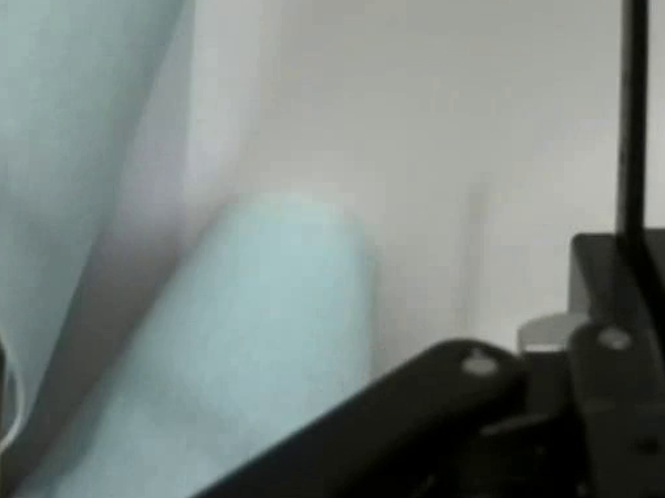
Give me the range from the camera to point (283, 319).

Approx. 25.2 cm.

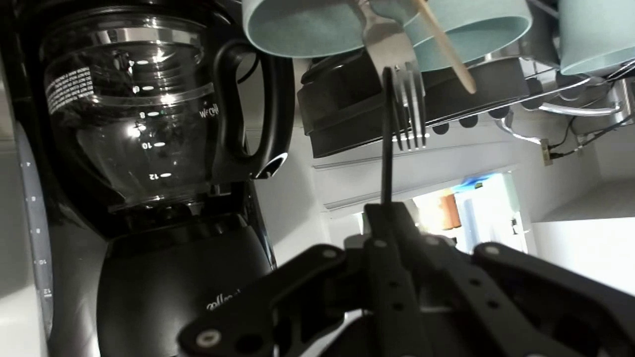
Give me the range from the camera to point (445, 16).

Approx. 21.0 cm.

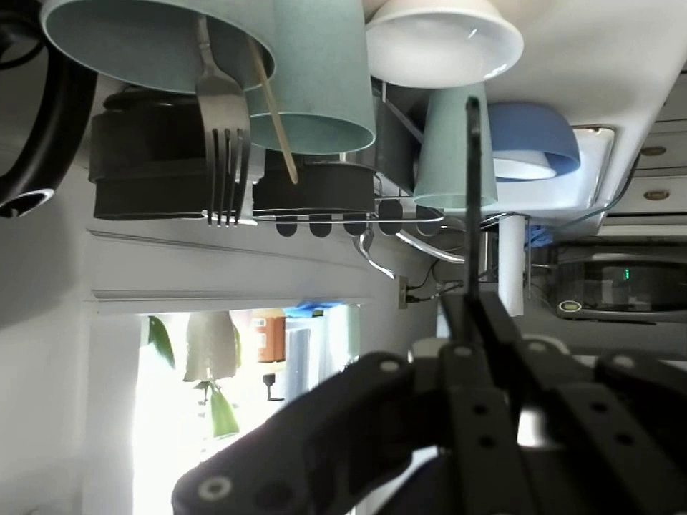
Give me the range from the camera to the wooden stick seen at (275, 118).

Approx. 27.5 cm.

